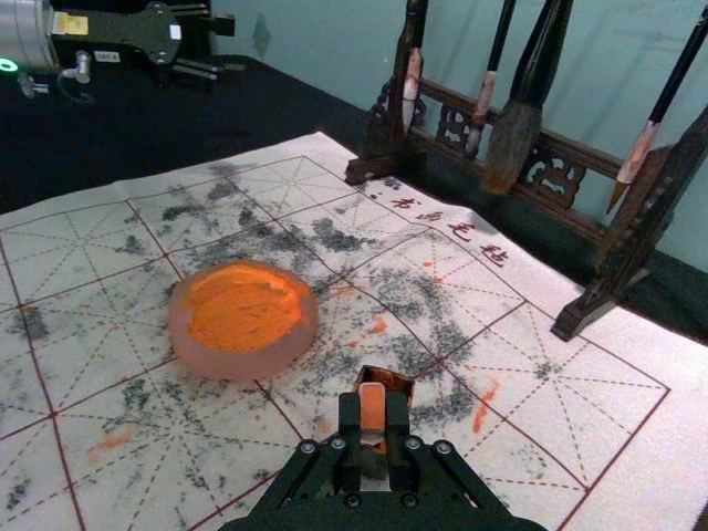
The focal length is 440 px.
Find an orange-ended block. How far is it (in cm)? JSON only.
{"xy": [374, 409], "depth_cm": 15.1}
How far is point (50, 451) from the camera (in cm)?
21.4
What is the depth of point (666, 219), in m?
0.274
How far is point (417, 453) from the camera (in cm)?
13.1
